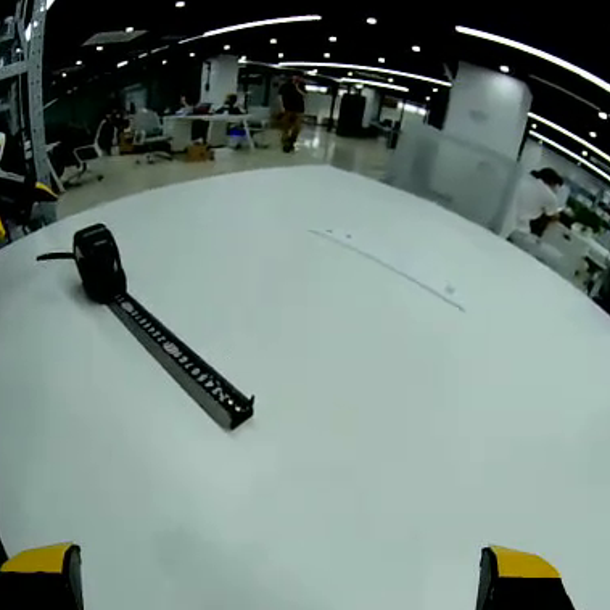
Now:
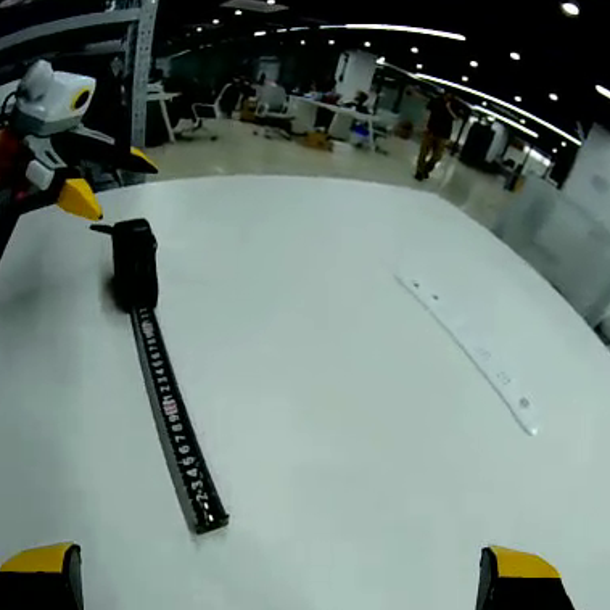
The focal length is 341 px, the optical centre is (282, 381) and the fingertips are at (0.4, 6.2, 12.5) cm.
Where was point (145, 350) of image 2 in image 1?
[133, 321]
